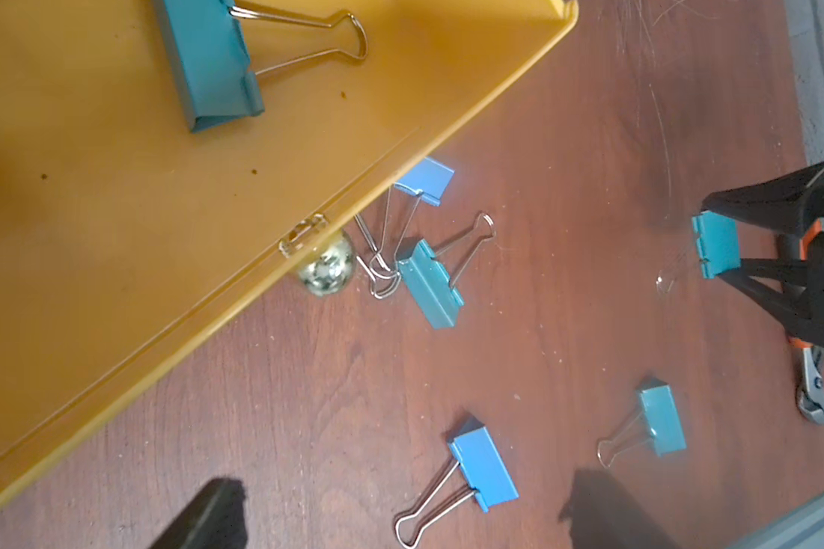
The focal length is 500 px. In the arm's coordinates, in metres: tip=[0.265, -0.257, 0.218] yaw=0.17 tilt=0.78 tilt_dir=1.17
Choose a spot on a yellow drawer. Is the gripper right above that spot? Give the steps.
Yellow drawer: pixel (32, 209)
Where the gripper would land: (238, 358)
Gap right in the picture ≈ -0.081 m
Gap up in the picture ≈ 0.059 m
Picture right, in the arm's axes = (cos(yaw), sin(yaw)) = (cos(0.17), sin(0.17)) = (0.986, 0.169)
Picture up, in the arm's axes = (-sin(yaw), cos(yaw)) = (-0.169, 0.986)
Move = gap right × picture right + gap up × picture up = -0.081 × (0.986, 0.169) + 0.059 × (-0.169, 0.986) = (-0.090, 0.044) m
Target = tip + move = (0.265, -0.257) + (-0.090, 0.044) = (0.175, -0.213) m
Distance to move = √((-0.090)² + 0.044²) = 0.100 m
Lined up (within 0.02 m)? 0.100 ≥ 0.02, so no
